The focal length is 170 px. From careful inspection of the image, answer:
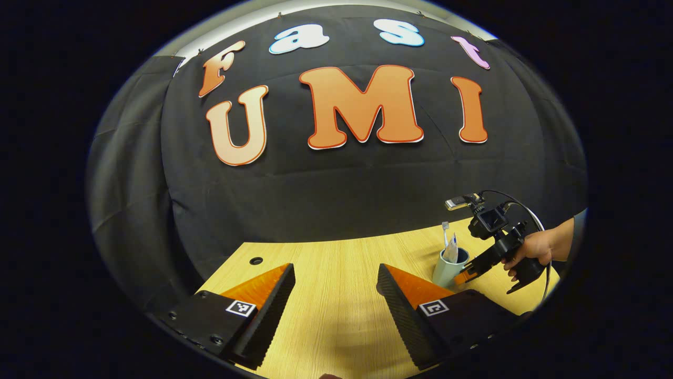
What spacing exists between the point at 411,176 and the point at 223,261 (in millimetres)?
1154

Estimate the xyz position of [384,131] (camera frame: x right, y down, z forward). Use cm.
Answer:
(15.7, -22.3, 49.5)

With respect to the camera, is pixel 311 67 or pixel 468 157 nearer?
pixel 311 67

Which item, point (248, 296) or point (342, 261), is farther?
point (342, 261)

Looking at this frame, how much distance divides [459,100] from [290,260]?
961 mm

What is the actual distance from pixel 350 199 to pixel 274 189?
0.936 ft

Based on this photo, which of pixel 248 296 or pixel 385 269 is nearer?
pixel 248 296

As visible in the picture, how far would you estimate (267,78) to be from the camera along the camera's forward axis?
1.422 feet

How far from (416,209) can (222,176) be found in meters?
0.808

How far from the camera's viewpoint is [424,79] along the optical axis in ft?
1.326

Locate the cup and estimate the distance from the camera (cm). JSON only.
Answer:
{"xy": [446, 269], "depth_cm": 31.5}

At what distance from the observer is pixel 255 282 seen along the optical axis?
0.326ft

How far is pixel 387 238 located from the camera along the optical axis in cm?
65.8

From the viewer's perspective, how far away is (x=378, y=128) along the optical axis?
19.47 inches

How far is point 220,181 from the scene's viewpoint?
59.2 centimetres

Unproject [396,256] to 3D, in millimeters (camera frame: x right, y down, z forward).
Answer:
(221, 262, 539)

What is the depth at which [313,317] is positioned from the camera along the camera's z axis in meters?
0.316

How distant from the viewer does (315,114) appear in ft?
1.586
